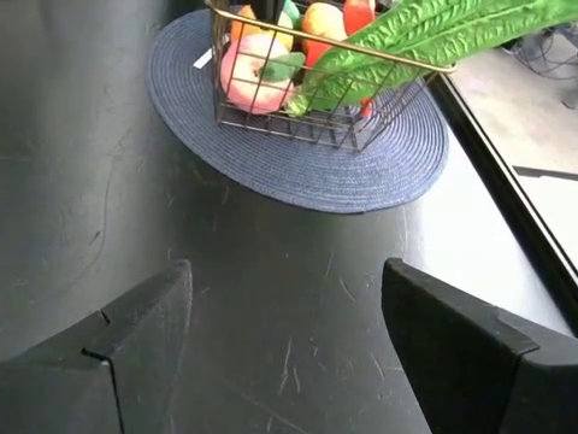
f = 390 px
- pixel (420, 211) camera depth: 0.408m
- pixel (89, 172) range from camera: 0.310m
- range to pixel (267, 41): 0.353m
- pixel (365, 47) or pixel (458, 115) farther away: pixel (458, 115)
